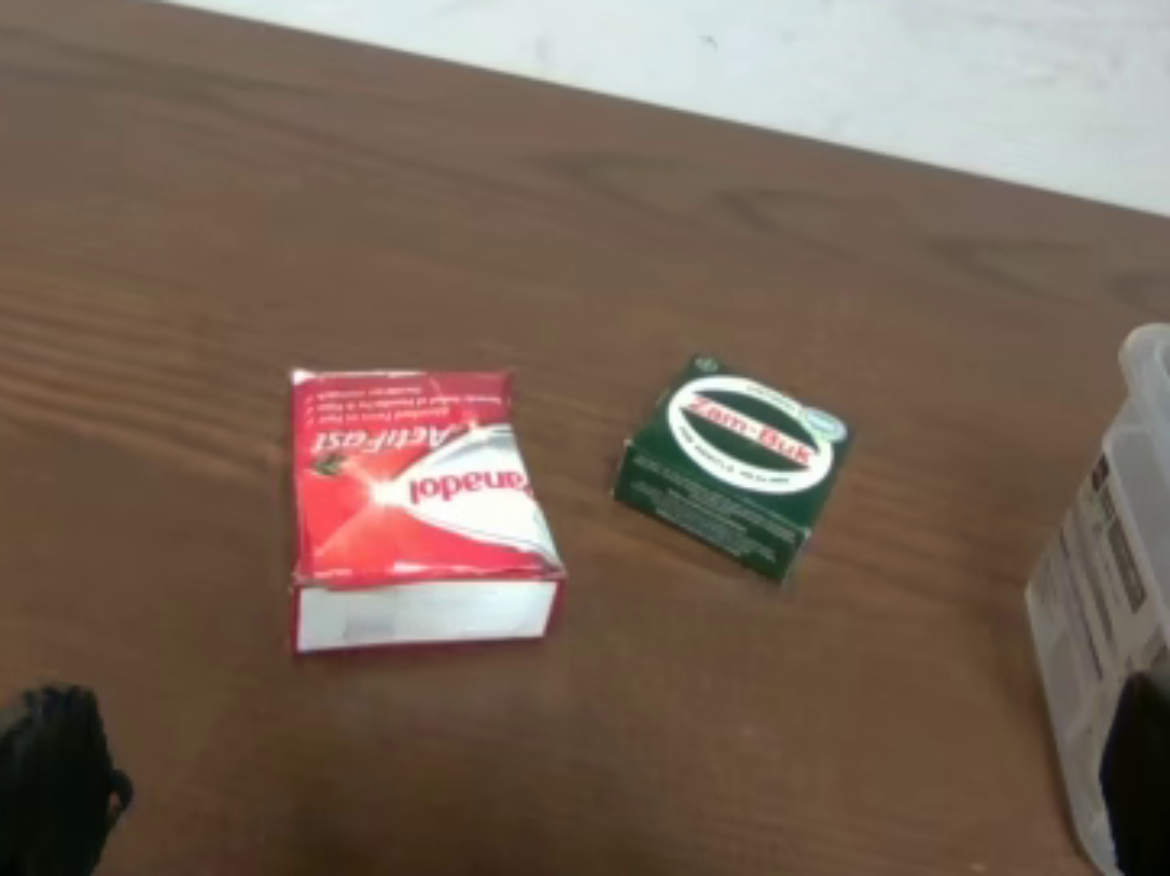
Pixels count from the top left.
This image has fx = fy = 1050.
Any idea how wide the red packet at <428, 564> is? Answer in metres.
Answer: ~0.063 m
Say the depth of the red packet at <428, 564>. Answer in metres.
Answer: ~0.267 m
